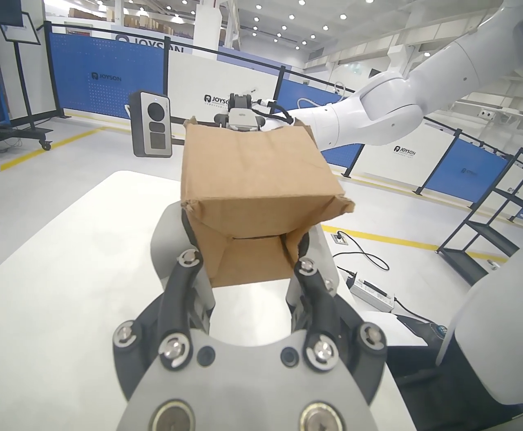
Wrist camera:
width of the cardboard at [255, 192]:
8 cm
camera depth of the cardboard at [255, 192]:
9 cm
